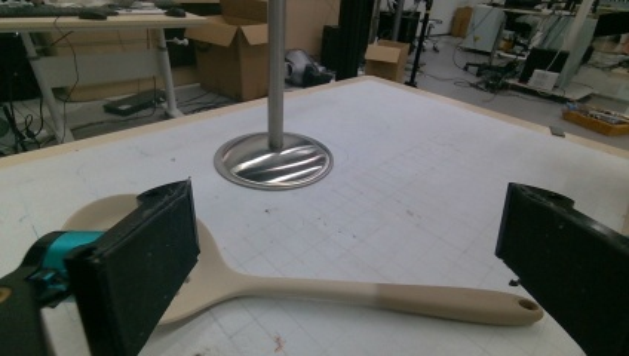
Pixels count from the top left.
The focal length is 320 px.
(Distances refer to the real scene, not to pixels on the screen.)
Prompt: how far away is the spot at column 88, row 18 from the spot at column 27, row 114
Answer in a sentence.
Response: The vector from the spot at column 27, row 114 to the spot at column 88, row 18 has a length of 1.014 m.

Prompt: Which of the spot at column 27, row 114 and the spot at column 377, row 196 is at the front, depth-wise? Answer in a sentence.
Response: Between the spot at column 27, row 114 and the spot at column 377, row 196, the one closer to the camera is the spot at column 377, row 196.

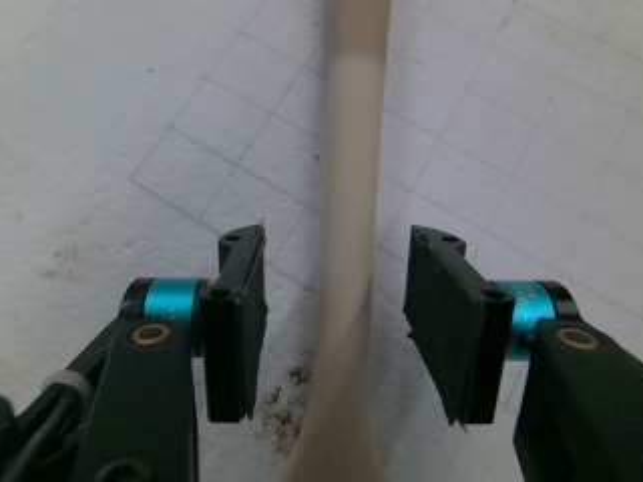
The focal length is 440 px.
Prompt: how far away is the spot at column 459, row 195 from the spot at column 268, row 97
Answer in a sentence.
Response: The vector from the spot at column 268, row 97 to the spot at column 459, row 195 has a length of 0.065 m.

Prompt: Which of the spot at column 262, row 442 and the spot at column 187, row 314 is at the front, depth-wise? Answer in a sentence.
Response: Between the spot at column 262, row 442 and the spot at column 187, row 314, the one closer to the camera is the spot at column 187, row 314.

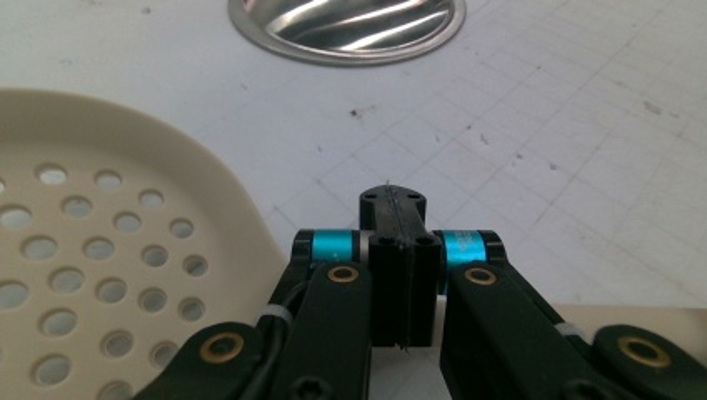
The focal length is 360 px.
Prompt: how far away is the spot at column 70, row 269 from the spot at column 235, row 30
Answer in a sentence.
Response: The vector from the spot at column 235, row 30 to the spot at column 70, row 269 has a length of 0.165 m.

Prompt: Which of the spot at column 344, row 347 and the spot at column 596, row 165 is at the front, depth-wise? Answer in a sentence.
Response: Between the spot at column 344, row 347 and the spot at column 596, row 165, the one closer to the camera is the spot at column 344, row 347.

